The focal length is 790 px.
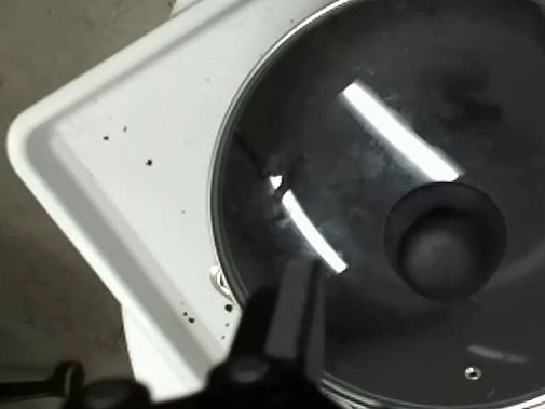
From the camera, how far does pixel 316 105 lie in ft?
1.550

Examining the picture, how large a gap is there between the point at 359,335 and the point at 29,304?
4.168 feet

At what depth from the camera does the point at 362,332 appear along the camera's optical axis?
489 millimetres

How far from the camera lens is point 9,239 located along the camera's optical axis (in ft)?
5.201

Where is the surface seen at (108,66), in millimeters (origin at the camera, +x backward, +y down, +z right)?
(-519, -87, -101)

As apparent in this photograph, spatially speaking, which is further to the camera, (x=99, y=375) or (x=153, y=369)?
(x=99, y=375)

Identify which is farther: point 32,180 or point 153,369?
point 153,369

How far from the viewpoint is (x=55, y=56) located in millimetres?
1411

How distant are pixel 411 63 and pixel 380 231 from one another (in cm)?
10.7

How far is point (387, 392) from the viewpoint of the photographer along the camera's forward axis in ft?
1.479

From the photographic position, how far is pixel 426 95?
0.467 meters

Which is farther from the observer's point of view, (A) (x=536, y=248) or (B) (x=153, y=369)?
(B) (x=153, y=369)

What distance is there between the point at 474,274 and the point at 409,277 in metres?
0.029

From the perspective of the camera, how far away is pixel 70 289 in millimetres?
1607

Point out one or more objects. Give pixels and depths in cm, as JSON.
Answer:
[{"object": "dark knob", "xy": [446, 242], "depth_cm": 34.3}]

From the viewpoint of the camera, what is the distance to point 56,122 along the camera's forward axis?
559mm

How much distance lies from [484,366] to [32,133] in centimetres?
33.0

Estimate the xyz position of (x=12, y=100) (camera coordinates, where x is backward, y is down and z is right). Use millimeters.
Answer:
(-1462, -181, -446)
